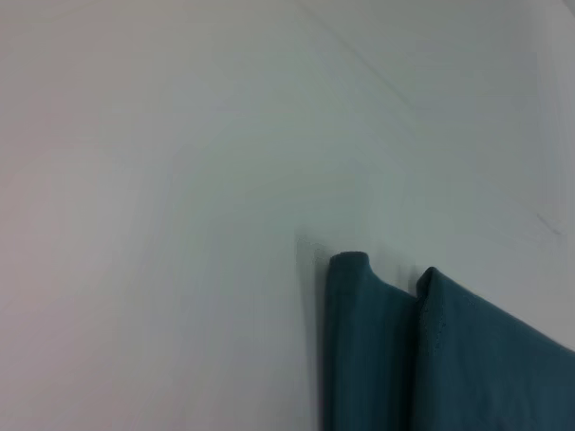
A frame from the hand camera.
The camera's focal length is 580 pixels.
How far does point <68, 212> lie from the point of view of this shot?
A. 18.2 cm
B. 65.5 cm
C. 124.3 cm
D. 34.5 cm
A. 18.2 cm
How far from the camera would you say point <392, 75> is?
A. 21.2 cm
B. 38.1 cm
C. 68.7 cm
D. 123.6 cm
B. 38.1 cm
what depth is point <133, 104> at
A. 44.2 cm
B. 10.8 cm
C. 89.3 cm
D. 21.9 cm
D. 21.9 cm
